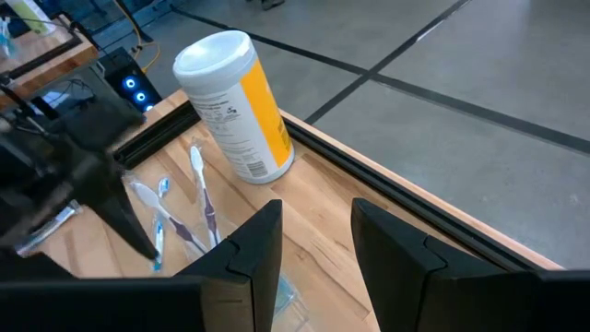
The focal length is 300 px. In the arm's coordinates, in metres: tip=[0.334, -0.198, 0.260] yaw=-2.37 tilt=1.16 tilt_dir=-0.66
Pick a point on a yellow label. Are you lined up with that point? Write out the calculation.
Yellow label: pixel (254, 84)
Where the gripper would land, going straight down: below the picture
Gap right in the picture ≈ -0.089 m
Gap up in the picture ≈ 0.273 m
Picture right, in the arm's axes = (cos(yaw), sin(yaw)) = (cos(-2.37), sin(-2.37)) = (-0.717, -0.697)
Picture up, in the arm's axes = (-sin(yaw), cos(yaw)) = (0.697, -0.717)
Move = gap right * picture right + gap up * picture up = -0.089 * (-0.717, -0.697) + 0.273 * (0.697, -0.717) = (0.254, -0.134) m
New position = tip + move = (0.334, -0.198) + (0.254, -0.134) = (0.588, -0.332) m
Distance to move = sqrt(0.254^2 + (-0.134)^2) = 0.287 m
Lined up (within 0.02 m)? 0.287 >= 0.02, so no
